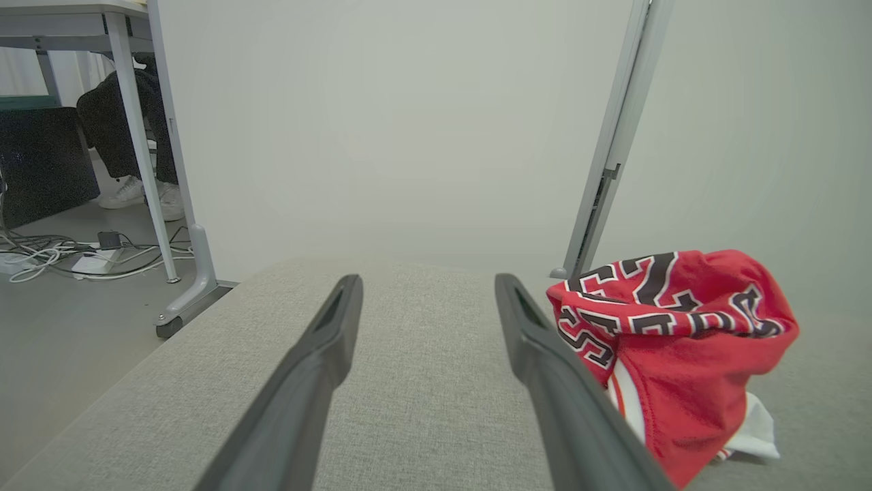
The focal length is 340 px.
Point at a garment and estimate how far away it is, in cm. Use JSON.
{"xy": [676, 322], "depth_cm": 21.0}
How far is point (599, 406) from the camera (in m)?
0.062
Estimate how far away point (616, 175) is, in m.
0.731
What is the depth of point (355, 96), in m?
0.722
